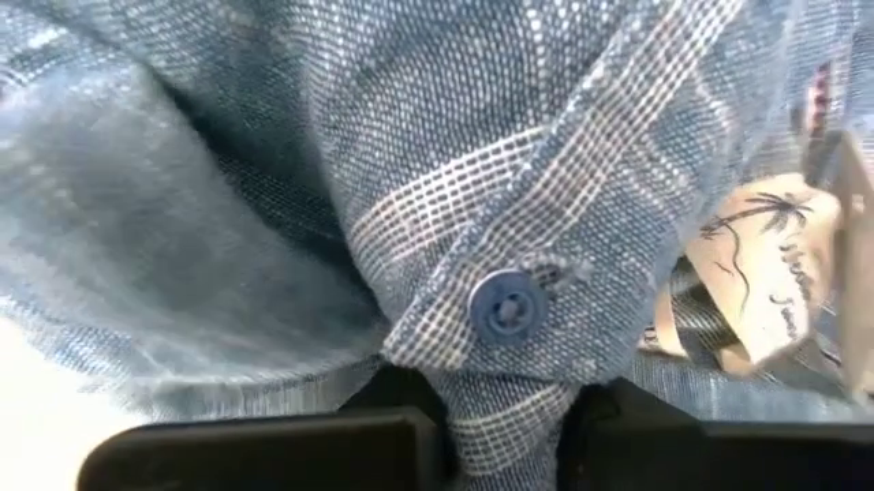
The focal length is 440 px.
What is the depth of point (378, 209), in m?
0.070
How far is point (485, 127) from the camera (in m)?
0.062
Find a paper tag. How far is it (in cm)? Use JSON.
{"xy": [759, 250], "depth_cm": 10.7}
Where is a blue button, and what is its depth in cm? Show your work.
Pixel: (508, 306)
Edge pixels: (469, 306), (546, 306)
Size in the image = 546 - 469 = 77 px
Physical size ≈ 1.2 cm
Distance from the camera = focal length · physical size / size in the image = 440 · 1.2 / 77 = 6.9 cm
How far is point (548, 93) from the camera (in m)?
0.061
